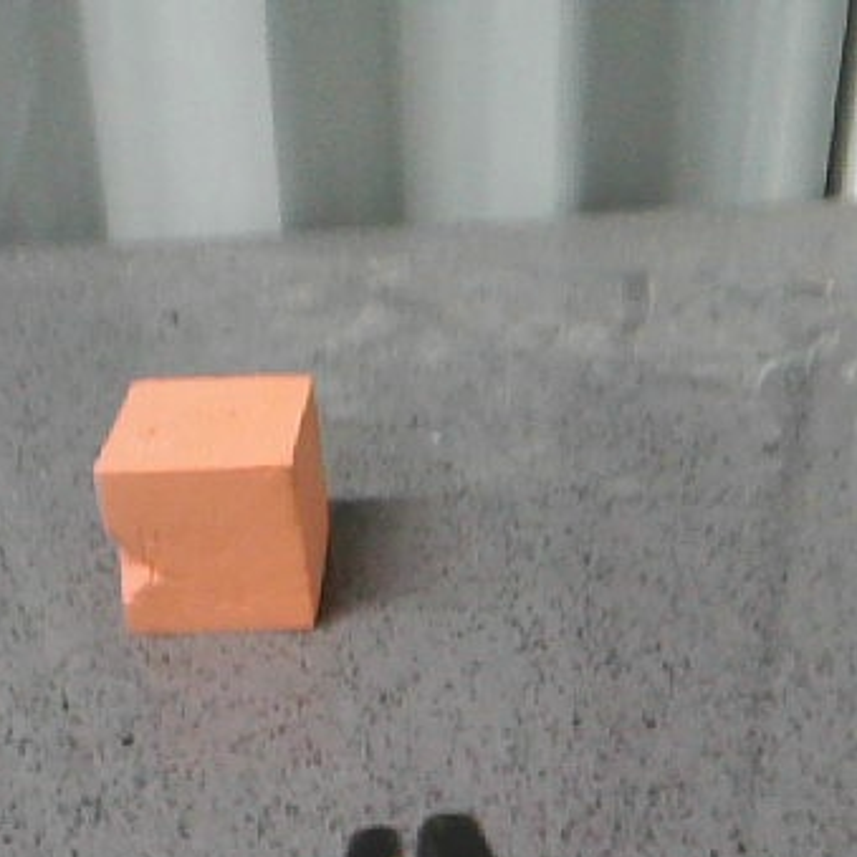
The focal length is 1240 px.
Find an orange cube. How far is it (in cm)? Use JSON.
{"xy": [211, 486], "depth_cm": 36.3}
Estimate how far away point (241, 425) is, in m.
0.38
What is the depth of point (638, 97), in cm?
65.9
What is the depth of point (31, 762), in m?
0.35
